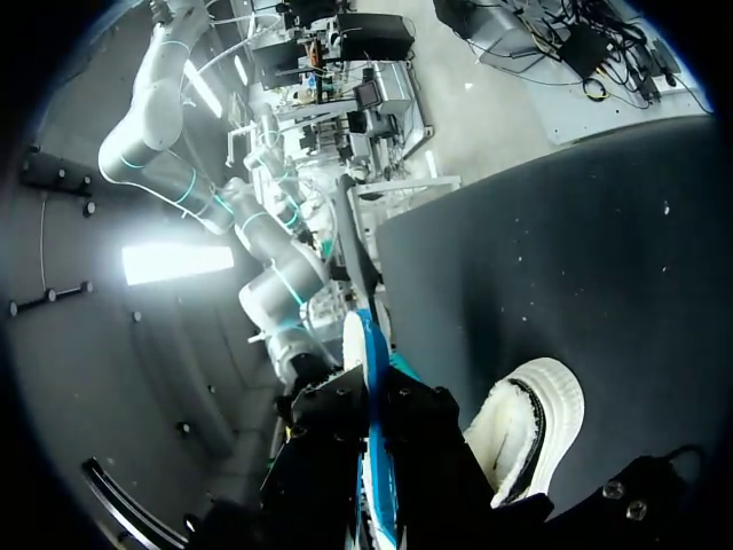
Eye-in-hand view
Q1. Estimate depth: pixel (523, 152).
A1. 78.3 centimeters.

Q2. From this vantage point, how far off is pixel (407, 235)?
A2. 43.4 centimeters.

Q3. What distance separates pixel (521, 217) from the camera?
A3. 15.5 centimeters.

